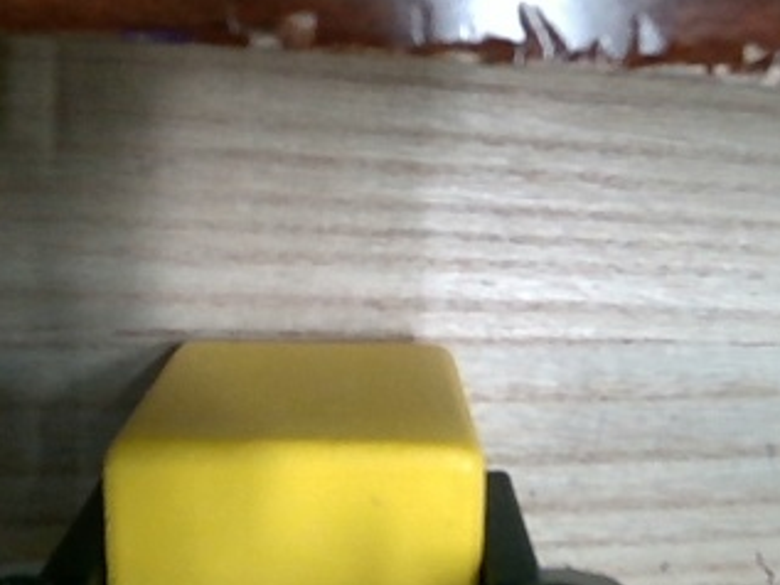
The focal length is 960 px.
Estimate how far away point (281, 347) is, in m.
0.172
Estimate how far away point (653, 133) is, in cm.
18.7
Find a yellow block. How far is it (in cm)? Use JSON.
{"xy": [298, 485], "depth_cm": 12.8}
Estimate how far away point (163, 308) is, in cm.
17.5
